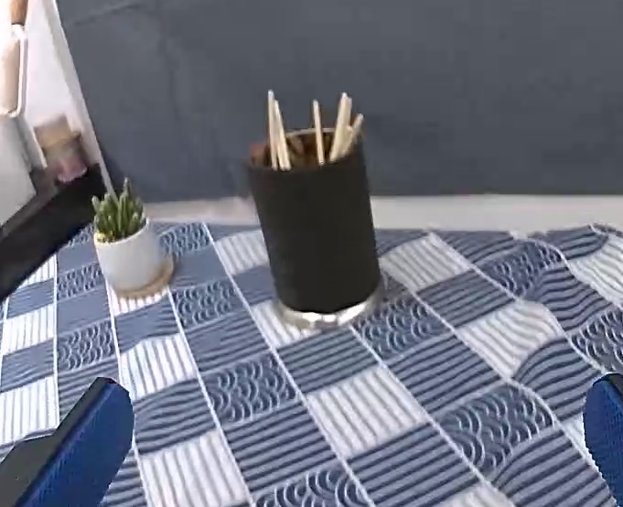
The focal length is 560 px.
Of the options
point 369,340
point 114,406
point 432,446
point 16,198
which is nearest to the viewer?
point 114,406

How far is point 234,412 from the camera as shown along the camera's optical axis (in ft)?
1.514

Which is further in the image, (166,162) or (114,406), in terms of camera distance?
(166,162)

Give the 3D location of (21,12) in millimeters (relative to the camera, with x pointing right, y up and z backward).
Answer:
(-437, 348, -701)

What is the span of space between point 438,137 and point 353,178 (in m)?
0.215

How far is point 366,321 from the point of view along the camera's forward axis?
1.744ft

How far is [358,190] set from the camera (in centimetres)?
49.4

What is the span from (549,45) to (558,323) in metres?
0.300

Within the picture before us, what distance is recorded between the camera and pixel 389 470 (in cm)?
38.2

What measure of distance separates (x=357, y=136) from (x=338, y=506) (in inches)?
12.34

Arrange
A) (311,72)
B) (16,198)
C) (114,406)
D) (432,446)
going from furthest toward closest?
(16,198), (311,72), (432,446), (114,406)

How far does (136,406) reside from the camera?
483 millimetres

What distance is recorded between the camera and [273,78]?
0.680m

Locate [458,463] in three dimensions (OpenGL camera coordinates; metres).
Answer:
(0.103, -0.152, -0.375)

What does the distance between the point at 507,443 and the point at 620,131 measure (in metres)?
0.395

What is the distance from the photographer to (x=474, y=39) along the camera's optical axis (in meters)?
0.570

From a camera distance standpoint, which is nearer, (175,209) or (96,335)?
(96,335)

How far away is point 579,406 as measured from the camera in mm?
387

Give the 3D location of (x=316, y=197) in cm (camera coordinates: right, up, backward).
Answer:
(0.5, 4.7, -47.3)

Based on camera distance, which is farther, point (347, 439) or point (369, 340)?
point (369, 340)

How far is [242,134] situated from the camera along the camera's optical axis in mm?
743

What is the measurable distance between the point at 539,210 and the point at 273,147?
1.098 feet

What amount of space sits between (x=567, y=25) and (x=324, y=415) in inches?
18.21
